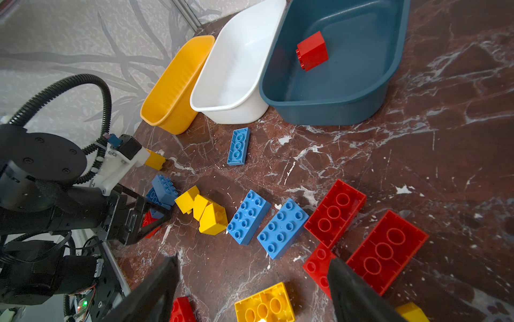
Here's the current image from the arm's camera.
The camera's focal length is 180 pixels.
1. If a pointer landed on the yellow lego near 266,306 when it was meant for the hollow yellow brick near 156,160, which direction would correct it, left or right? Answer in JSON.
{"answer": "left"}
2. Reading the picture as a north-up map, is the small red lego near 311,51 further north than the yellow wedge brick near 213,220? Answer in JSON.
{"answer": "yes"}
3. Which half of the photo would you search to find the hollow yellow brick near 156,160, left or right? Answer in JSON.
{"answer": "left"}
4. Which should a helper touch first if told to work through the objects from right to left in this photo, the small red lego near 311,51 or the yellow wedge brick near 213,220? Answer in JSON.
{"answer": "the small red lego"}
